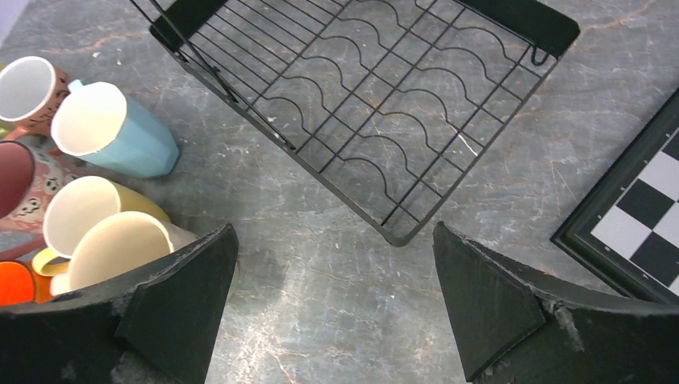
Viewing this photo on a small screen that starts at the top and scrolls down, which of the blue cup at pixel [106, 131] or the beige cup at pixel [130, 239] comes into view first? the blue cup
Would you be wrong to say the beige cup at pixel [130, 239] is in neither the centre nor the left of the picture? yes
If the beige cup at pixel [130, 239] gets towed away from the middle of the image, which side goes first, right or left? left
